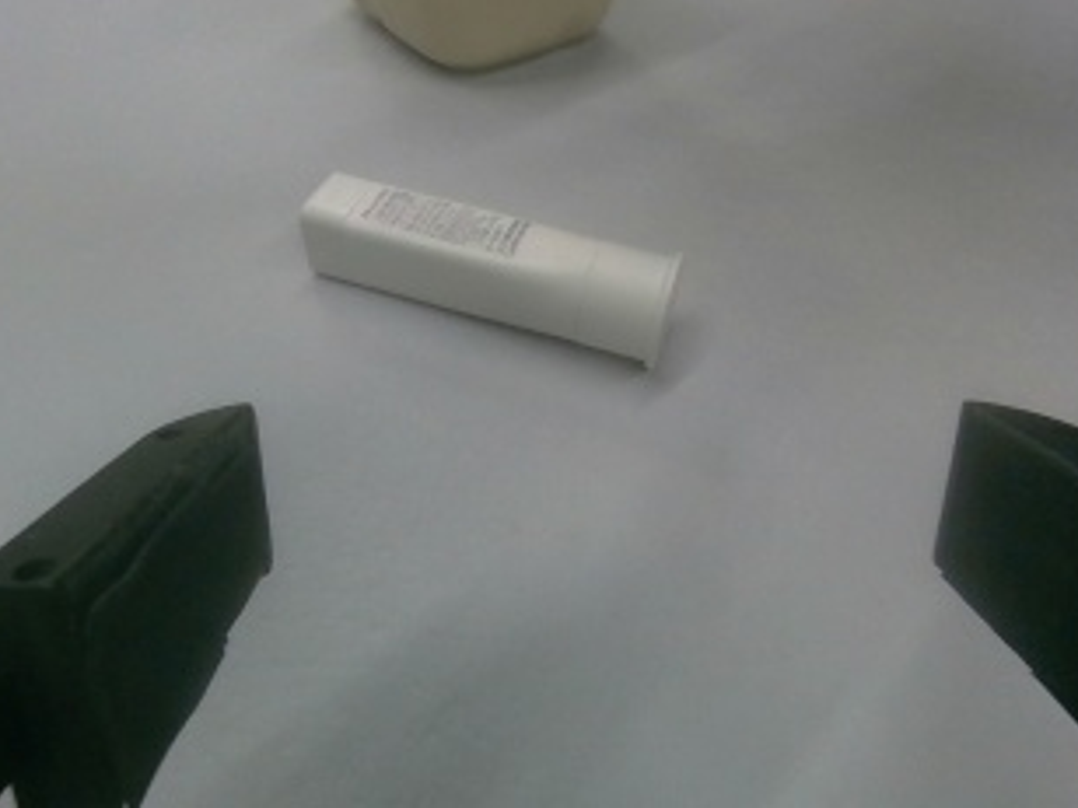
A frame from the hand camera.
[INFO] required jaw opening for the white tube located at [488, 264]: 2.4 cm.
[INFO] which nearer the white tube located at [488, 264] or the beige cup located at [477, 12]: The white tube.
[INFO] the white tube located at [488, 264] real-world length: 8.8 cm.
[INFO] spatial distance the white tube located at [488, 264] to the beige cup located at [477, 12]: 11.3 cm.
